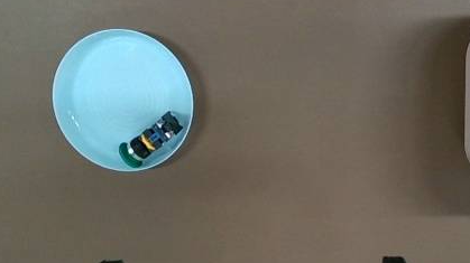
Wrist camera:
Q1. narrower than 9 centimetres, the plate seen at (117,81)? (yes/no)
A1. no

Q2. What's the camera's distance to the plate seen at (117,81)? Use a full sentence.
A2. Relative to the camera, the plate seen at (117,81) sits at a depth of 56.5 centimetres.

